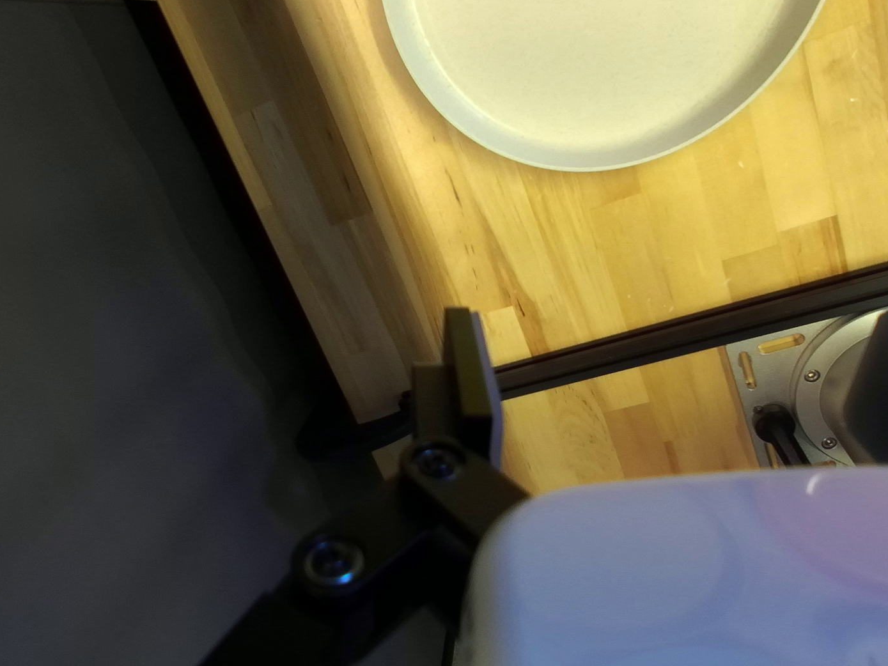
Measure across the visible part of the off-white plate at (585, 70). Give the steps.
Physical span ≈ 21.4 cm
Opposite edges: (410, 73), (775, 73)
Span in the image = 775 − 410 = 365 px
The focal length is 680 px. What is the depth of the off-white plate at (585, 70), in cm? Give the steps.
Depth = focal length × physical span / span in the image = 680 × 21.4 / 365 = 39.9 cm
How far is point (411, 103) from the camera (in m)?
0.449
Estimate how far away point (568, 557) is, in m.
0.070
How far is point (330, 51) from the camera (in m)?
0.446
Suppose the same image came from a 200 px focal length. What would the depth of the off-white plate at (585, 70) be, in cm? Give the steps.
Depth = focal length × physical span / span in the image = 200 × 21.4 / 365 = 11.7 cm
